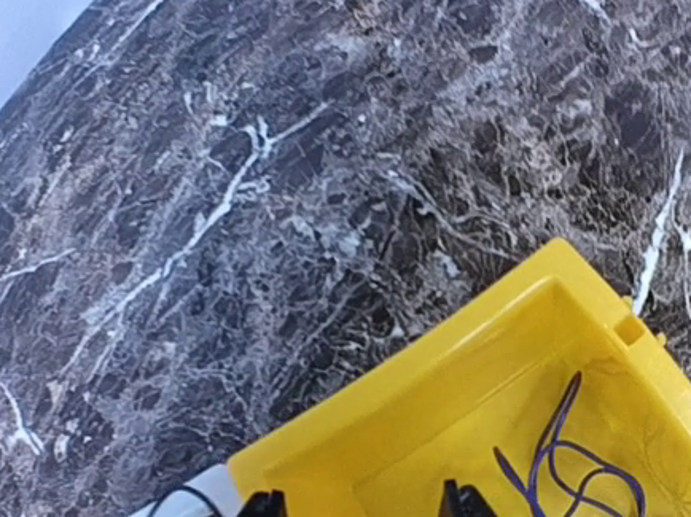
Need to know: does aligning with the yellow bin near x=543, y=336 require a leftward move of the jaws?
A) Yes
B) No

B

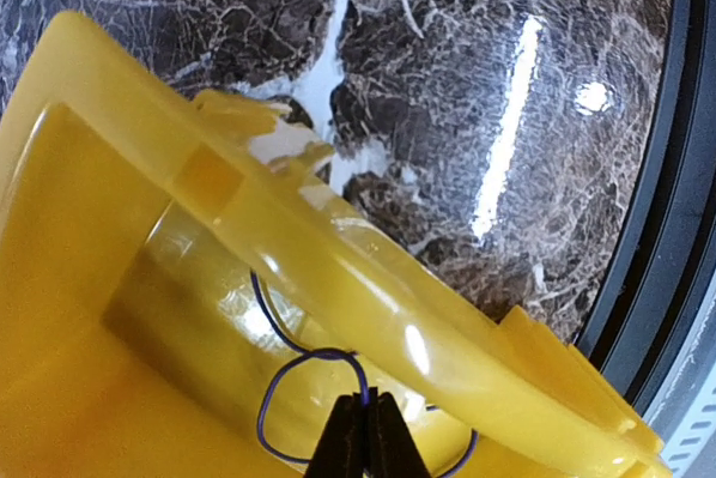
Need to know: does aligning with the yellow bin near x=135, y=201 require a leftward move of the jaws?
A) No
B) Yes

B

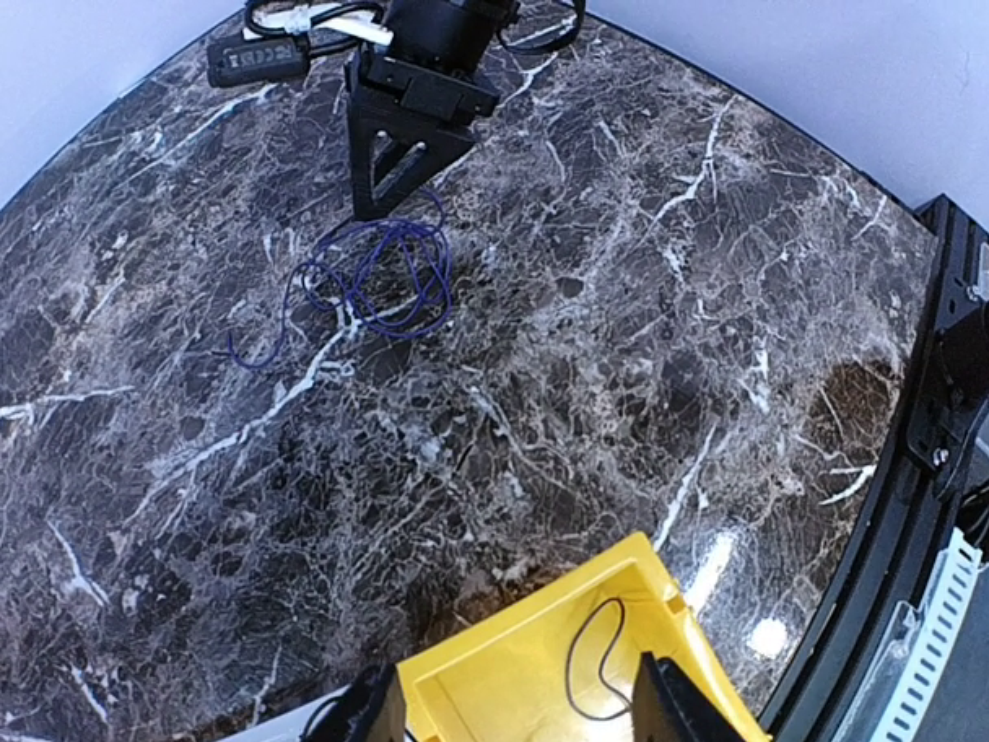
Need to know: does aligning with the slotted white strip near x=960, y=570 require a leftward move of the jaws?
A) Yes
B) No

B

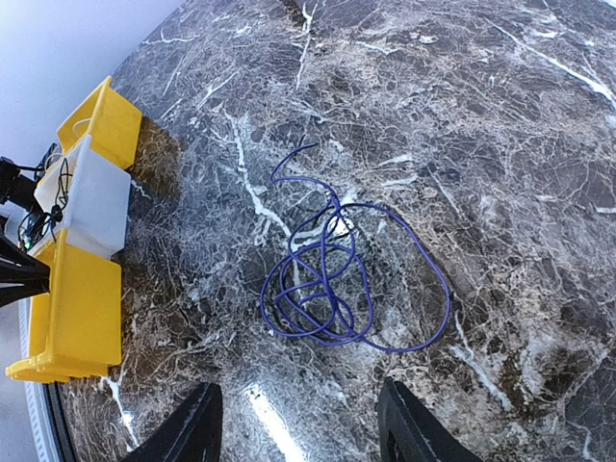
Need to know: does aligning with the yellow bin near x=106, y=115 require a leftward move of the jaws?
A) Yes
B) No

A

